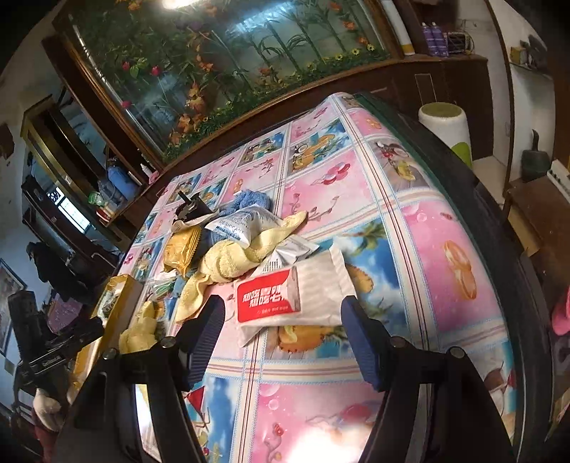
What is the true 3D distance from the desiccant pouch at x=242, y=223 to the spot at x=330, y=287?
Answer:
Close to 5.2in.
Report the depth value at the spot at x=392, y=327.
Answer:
It's 5.4in away.
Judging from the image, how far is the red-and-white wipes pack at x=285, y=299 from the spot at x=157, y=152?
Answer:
Just about 67.2in.
